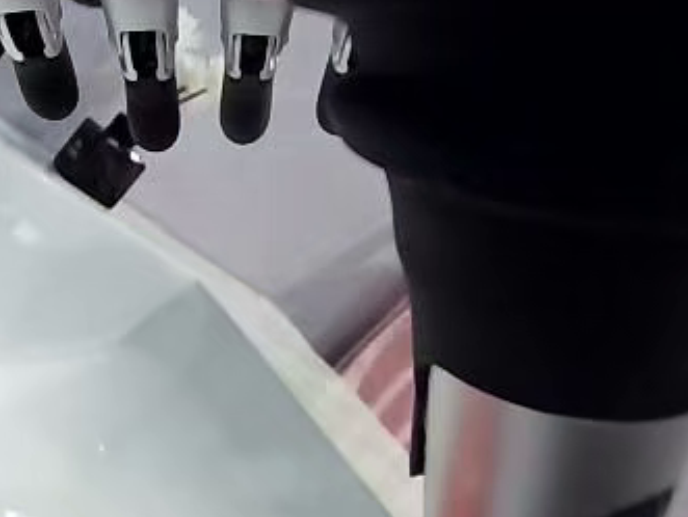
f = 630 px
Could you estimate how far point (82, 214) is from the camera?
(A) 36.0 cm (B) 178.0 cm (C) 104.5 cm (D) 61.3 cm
(A)
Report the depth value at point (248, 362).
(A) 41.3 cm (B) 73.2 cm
(A)
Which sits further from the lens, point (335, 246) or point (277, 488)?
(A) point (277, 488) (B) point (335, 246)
(B)
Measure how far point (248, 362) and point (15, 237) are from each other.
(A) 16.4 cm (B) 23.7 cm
(A)
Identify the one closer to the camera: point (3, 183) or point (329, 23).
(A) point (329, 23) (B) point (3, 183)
(B)
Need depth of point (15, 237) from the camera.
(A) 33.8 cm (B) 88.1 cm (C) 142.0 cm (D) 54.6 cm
(A)
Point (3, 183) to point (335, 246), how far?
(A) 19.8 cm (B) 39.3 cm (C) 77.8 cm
(B)
